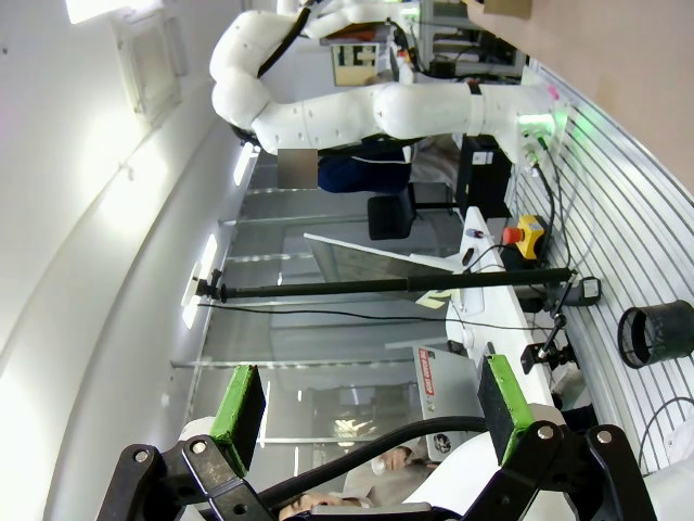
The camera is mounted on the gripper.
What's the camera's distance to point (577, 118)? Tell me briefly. Somewhere near 0.64 m.
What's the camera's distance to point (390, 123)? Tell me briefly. Somewhere near 0.74 m.
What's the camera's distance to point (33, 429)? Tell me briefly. Somewhere near 1.25 m.
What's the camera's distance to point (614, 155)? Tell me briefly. Somewhere near 0.55 m.
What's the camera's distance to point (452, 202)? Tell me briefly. Somewhere near 3.40 m.
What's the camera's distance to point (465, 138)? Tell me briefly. Somewhere near 2.23 m.
